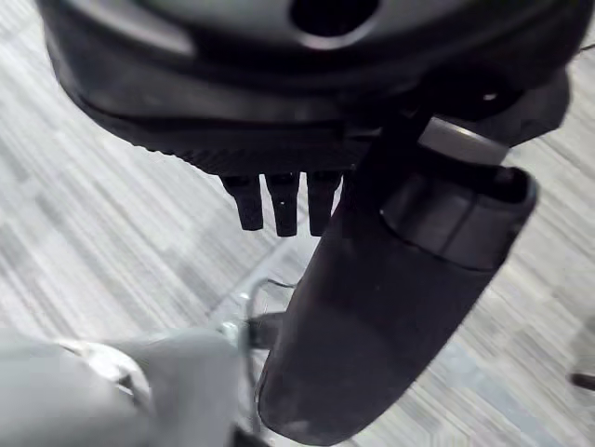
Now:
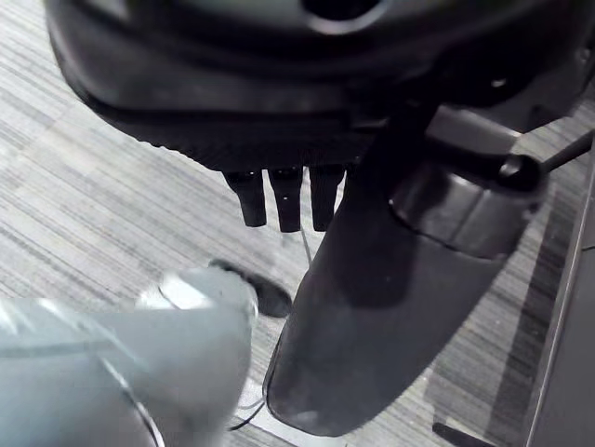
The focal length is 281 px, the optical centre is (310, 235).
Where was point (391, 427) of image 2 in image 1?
[527, 365]
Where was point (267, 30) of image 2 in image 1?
on the gripper
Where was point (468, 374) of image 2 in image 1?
out of view
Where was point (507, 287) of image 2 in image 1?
out of view
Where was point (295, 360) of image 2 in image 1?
on the gripper
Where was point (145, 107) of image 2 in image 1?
on the gripper
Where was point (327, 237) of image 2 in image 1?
on the gripper
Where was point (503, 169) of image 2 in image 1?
on the gripper
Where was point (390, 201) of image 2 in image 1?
on the gripper
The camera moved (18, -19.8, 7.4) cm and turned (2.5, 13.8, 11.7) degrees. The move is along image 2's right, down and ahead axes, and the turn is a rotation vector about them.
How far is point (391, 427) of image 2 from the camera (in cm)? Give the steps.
Same point in image 1: (527, 365)
Lens distortion: small
Without the rotation = (527, 365) rotated by (-2.5, -13.8, -11.7) degrees = (456, 325)
Disparity in y = 325 - 427 = -102 px
Pixels from centre = 325 - 235 = 90 px
Depth = (focal length × move down - pixels from centre × move ahead) / disparity = (281 × (-19.8) - 90 × 7.4) / (-102) = (-5563.8 - 666) / (-102) = -6229.8 / (-102) = 61.1 cm
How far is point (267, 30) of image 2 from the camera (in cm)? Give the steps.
Same point in image 1: it moves with the camera, so can't triangulate
Depth ≈ 4.3 cm
